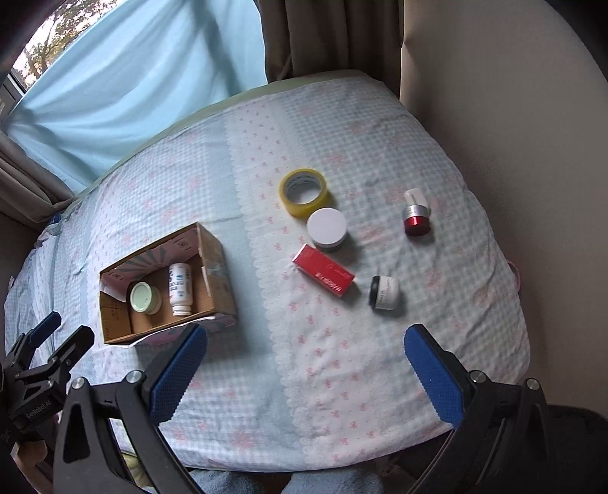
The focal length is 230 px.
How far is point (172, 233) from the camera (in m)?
0.387
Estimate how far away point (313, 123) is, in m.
0.533
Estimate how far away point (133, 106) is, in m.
0.633
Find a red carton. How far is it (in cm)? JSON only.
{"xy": [328, 273], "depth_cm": 38.8}
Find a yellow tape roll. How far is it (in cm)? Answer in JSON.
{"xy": [303, 177], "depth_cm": 46.8}
